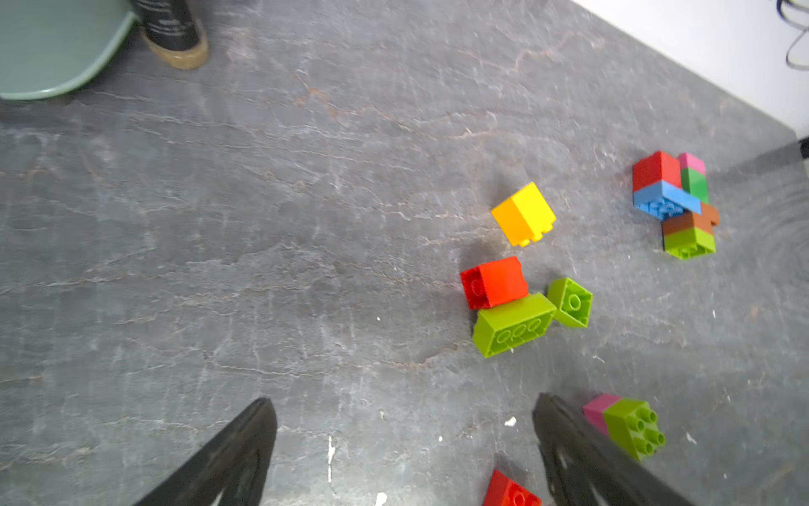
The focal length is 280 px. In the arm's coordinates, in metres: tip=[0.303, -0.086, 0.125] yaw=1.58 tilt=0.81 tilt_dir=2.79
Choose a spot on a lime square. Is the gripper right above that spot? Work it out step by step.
Lime square: at (570, 302)
Where the gripper would land: (345, 375)
Gap right in the image: about 0.203 m
Gap up in the image: about 0.053 m
Image right, in the arm's axes = (cos(yaw), sin(yaw)) = (cos(1.58), sin(1.58)) = (-0.009, 1.000)
Image up, in the arm's axes = (-sin(yaw), cos(yaw)) = (-1.000, -0.009)
Move = gap right * image right + gap up * image up = 0.203 * (-0.009, 1.000) + 0.053 * (-1.000, -0.009) = (-0.055, 0.203) m
Goal = tip + move = (0.303, -0.086) + (-0.055, 0.203) = (0.248, 0.117) m
Length of the move = sqrt((-0.055)^2 + 0.203^2) = 0.210 m
Lined up (within 0.02 m)? 0.210 >= 0.02, so no
